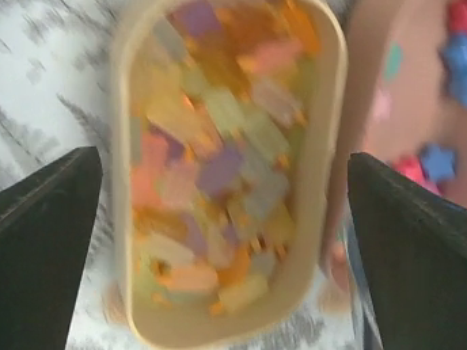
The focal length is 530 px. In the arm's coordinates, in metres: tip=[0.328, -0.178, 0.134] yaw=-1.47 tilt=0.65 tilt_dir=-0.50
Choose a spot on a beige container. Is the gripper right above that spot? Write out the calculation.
Beige container: pixel (175, 328)
Spot straight below the gripper: (137, 70)
Offset right in the picture ≈ 0.010 m
Offset up in the picture ≈ -0.140 m
Picture right, in the arm's axes = (cos(yaw), sin(yaw)) = (cos(-1.47), sin(-1.47)) = (0.101, -0.995)
Picture up, in the arm's axes = (-sin(yaw), cos(yaw)) = (0.995, 0.101)
Move = offset right × picture right + offset up × picture up = 0.010 × (0.101, -0.995) + (-0.140) × (0.995, 0.101) = (-0.138, -0.024) m
New position = tip + move = (0.328, -0.178) + (-0.138, -0.024) = (0.190, -0.202) m
Distance to move = √((-0.138)² + (-0.024)²) = 0.140 m
Lined up (within 0.02 m)? 0.140 ≥ 0.02, so no
